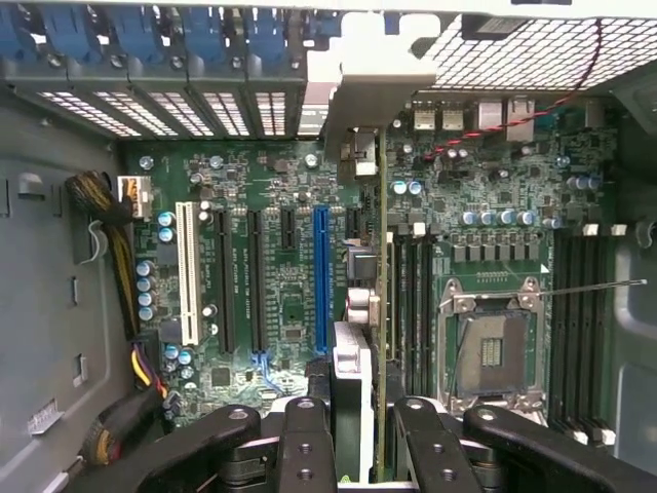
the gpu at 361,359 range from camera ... 0.13 metres
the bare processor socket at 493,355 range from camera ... 0.28 metres
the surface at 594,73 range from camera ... 0.20 metres
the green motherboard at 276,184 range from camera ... 0.25 metres
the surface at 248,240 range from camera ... 0.25 metres
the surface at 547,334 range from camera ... 0.28 metres
